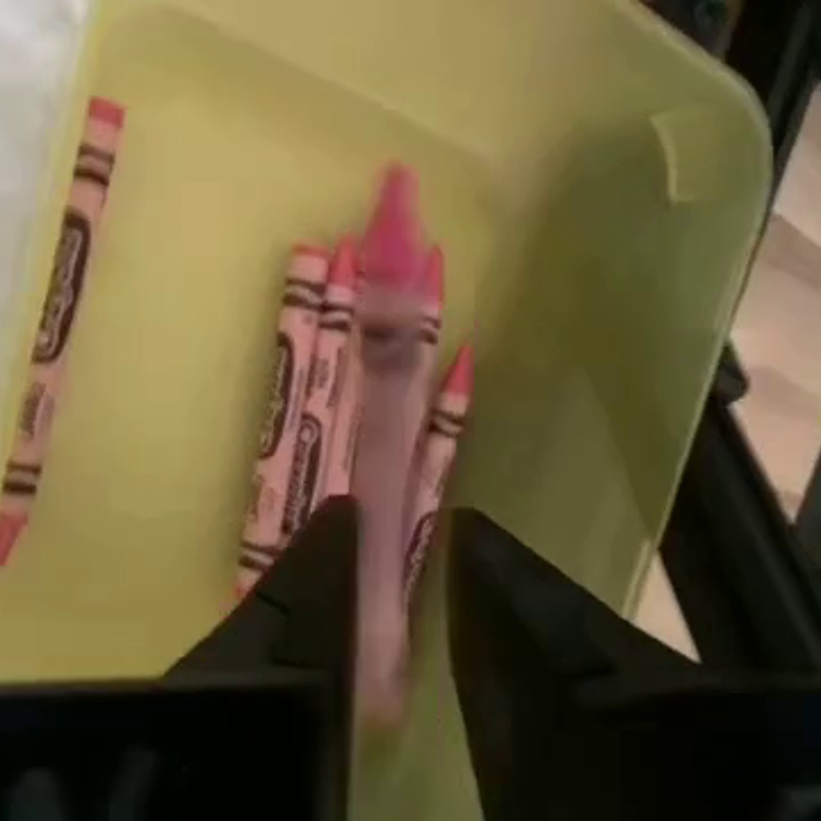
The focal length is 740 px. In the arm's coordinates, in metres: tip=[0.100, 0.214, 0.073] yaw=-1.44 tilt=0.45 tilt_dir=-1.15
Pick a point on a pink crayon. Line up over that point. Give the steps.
Pink crayon: pixel (452, 402)
Going straight down, the gripper lands at: (243, 421)
Offset right in the picture ≈ 0.055 m
Offset up in the picture ≈ 0.001 m
Picture right, in the arm's axes = (cos(yaw), sin(yaw)) = (cos(-1.44), sin(-1.44)) = (0.130, -0.991)
Picture up, in the arm's axes = (-sin(yaw), cos(yaw)) = (0.991, 0.130)
Move = offset right × picture right + offset up × picture up = 0.055 × (0.130, -0.991) + 0.001 × (0.991, 0.130) = (0.008, -0.054) m
Goal = tip + move = (0.100, 0.214) + (0.008, -0.054) = (0.108, 0.160) m
Length of the move = √(0.008² + (-0.054)²) = 0.055 m
Already lined up (within 0.02 m)? 0.055 ≥ 0.02, so no
